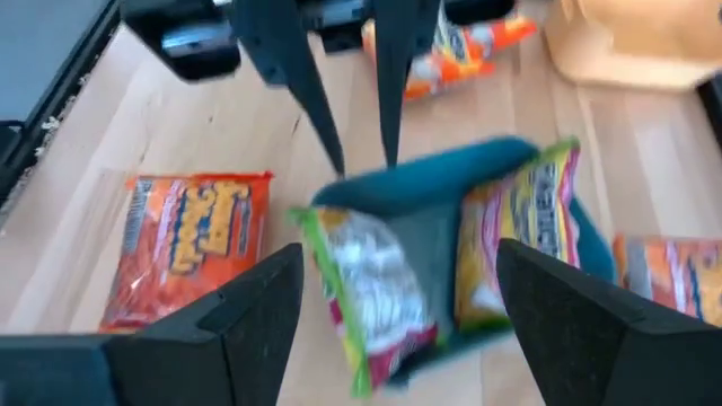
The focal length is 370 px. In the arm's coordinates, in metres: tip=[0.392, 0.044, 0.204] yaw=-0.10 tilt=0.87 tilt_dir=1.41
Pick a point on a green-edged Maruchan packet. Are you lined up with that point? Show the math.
Green-edged Maruchan packet: at (521, 230)
Spot straight below the gripper: (367, 329)
Offset right in the picture ≈ 0.110 m
Offset up in the picture ≈ 0.072 m
Picture right, in the arm's axes = (cos(yaw), sin(yaw)) = (cos(-0.10), sin(-0.10)) = (0.995, -0.100)
Picture up, in the arm's axes = (-sin(yaw), cos(yaw)) = (0.100, 0.995)
Move = offset right × picture right + offset up × picture up = 0.110 × (0.995, -0.100) + 0.072 × (0.100, 0.995) = (0.117, 0.061) m
New position = tip + move = (0.392, 0.044) + (0.117, 0.061) = (0.509, 0.105) m
Length of the move = √(0.117² + 0.061²) = 0.132 m
Lined up (within 0.02 m)? 0.132 ≥ 0.02, so no
